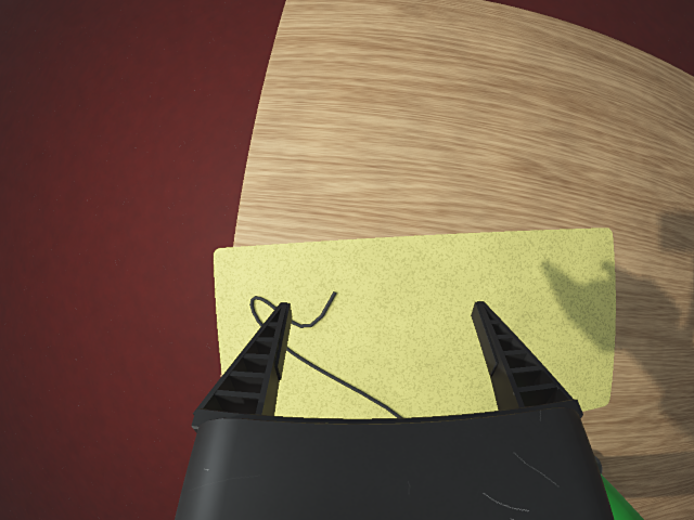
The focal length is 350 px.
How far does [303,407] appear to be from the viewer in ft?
1.268

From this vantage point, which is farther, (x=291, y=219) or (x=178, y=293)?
(x=178, y=293)

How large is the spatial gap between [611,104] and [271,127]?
456 millimetres

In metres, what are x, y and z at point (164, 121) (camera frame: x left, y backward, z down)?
(0.679, -1.130, -0.514)

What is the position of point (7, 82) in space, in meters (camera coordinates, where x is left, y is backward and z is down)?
(2.158, -1.299, -1.126)

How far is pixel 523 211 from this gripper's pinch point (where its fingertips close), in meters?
0.319

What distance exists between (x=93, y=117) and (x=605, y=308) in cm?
176.9

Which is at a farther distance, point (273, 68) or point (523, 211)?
point (273, 68)

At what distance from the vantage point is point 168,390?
1.096 m

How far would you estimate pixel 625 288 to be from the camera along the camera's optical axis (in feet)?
1.149

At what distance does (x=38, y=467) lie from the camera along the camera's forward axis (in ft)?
3.885

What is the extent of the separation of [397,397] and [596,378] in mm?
257

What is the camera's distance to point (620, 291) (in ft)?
1.151

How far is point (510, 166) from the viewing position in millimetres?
371

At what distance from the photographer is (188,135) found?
1116 mm

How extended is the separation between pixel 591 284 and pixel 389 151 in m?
0.290

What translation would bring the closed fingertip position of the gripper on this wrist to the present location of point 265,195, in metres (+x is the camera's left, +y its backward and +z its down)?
(0.108, -0.277, -0.092)

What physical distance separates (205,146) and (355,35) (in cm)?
87.2

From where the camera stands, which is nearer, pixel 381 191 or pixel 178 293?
pixel 381 191

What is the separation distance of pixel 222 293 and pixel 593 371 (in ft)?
1.527

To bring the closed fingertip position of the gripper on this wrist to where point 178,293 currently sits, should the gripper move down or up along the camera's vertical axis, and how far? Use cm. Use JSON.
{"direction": "down", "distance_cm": 9.4}

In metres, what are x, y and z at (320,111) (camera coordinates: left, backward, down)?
(0.032, -0.396, -0.177)

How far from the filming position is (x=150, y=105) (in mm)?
1141

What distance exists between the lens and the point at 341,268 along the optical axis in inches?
15.23

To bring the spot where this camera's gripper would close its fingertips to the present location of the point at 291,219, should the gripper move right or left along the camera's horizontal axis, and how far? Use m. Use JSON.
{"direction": "left", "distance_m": 0.076}
